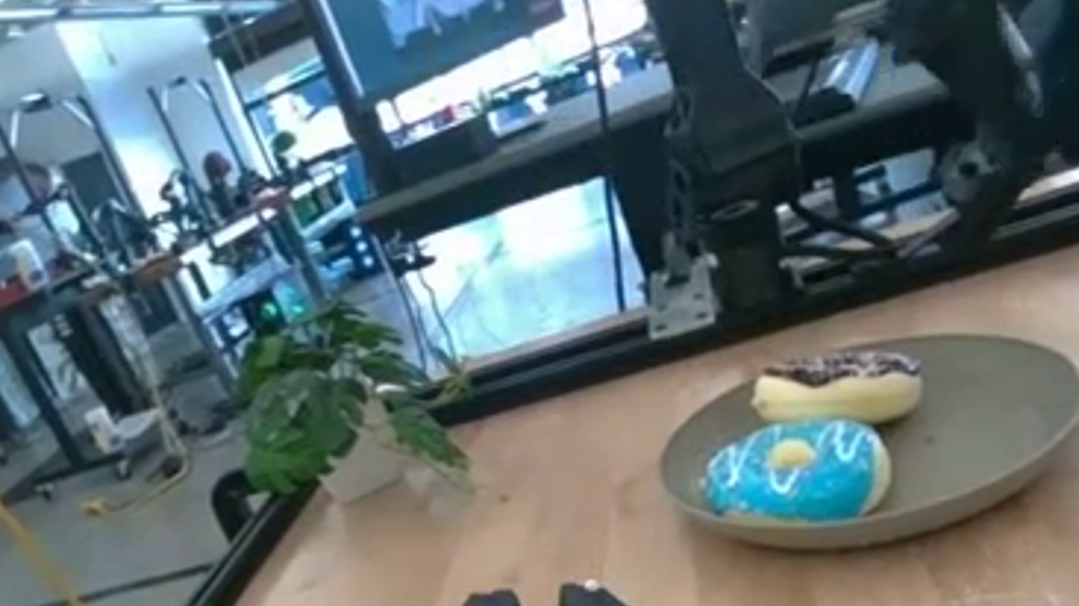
[request] Can u tell how long the tiny blue donut near (807, 469) is
[reply] around 8.2 centimeters
[request] Between the tiny blue donut near (807, 469) and the grey plate near (992, 425), how far is it?
[reply] around 9.6 centimeters
[request] Say the depth of the grey plate near (992, 425).
[reply] around 44.5 centimeters
